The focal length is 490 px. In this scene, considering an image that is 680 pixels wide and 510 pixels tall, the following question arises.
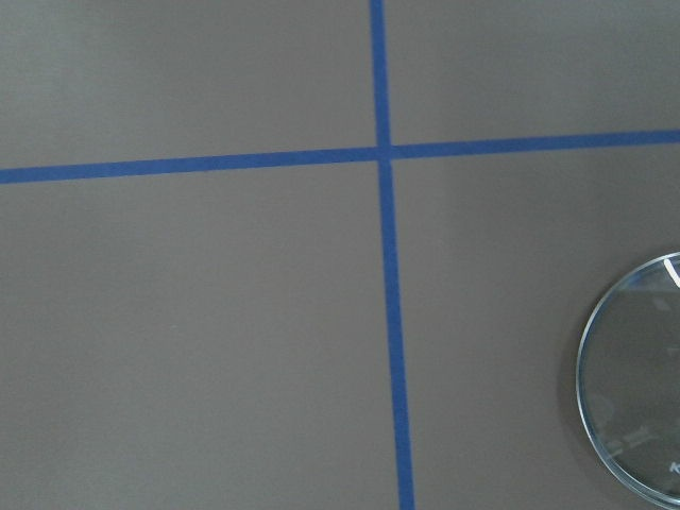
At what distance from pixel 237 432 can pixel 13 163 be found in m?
0.237

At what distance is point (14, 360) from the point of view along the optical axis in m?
0.324

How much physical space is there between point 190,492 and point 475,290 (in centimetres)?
23.0

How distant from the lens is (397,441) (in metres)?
0.326

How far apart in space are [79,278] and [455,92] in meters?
0.286

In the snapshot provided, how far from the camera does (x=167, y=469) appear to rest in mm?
321

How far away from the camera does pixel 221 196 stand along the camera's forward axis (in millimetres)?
335

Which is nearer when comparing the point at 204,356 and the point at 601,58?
the point at 204,356

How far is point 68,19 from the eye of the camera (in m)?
0.343

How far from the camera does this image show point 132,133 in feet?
1.106

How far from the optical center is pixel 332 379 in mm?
328

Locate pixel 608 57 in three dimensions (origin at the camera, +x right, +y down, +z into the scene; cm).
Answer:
(19.1, -14.2, 34.9)

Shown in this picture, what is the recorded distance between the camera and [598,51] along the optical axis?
350 millimetres

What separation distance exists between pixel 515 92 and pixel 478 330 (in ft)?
0.552

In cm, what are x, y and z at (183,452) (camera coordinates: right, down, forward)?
(-10.2, 12.8, 32.2)

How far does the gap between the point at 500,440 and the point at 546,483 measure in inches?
1.63

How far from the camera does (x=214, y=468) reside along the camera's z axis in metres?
0.322

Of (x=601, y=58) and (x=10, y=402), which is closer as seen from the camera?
(x=10, y=402)

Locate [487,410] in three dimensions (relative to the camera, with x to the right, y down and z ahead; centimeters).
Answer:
(9.8, 10.2, 32.9)

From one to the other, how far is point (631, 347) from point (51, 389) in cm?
38.8
